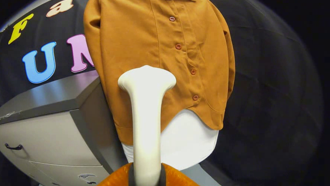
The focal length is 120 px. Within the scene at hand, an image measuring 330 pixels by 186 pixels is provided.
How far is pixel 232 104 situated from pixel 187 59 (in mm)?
645

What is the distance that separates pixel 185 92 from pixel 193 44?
162 millimetres

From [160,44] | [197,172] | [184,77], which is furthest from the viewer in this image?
[197,172]

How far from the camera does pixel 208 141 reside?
443mm

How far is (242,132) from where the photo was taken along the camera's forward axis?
69.1 centimetres

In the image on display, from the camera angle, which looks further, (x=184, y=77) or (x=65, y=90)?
(x=184, y=77)

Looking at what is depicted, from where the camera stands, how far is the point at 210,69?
1.172ft

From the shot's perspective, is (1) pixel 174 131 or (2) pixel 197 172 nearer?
(1) pixel 174 131

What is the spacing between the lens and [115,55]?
25.9 cm

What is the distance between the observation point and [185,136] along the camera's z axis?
15.31 inches

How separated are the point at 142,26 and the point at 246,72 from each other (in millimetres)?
694

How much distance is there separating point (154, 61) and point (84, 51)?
65.3cm

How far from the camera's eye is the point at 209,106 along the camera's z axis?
383mm

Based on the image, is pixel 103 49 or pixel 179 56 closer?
pixel 103 49

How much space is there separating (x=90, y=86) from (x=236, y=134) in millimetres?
924

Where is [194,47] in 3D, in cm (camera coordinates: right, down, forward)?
(8.8, -15.0, 32.4)

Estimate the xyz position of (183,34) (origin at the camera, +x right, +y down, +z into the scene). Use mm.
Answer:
(54, -186, 302)

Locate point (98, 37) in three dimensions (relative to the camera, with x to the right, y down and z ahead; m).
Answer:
(-0.150, -0.164, 0.238)

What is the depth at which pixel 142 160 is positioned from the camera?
0.104 metres

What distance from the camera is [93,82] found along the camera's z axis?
219mm

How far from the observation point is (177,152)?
0.397 meters

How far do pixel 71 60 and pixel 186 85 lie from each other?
762 millimetres

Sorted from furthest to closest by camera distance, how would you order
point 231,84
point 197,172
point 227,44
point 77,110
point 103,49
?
point 197,172 → point 231,84 → point 227,44 → point 103,49 → point 77,110
